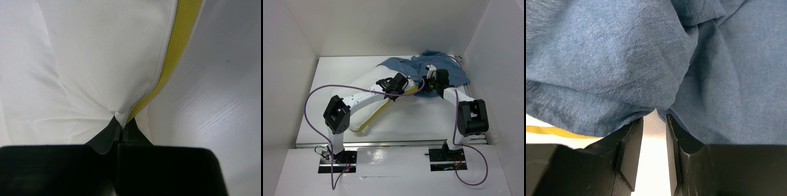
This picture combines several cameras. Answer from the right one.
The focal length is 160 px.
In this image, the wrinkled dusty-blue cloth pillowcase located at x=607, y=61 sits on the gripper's left.
